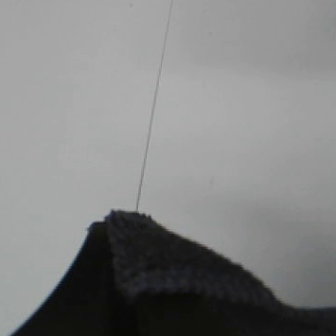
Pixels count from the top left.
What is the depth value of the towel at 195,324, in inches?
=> Maybe 3.0 in.
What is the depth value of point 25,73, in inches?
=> Maybe 40.0 in.
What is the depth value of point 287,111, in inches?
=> Maybe 25.0 in.
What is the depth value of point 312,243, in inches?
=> Maybe 22.9 in.
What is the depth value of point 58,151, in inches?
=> Maybe 35.2 in.
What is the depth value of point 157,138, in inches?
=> Maybe 29.7 in.
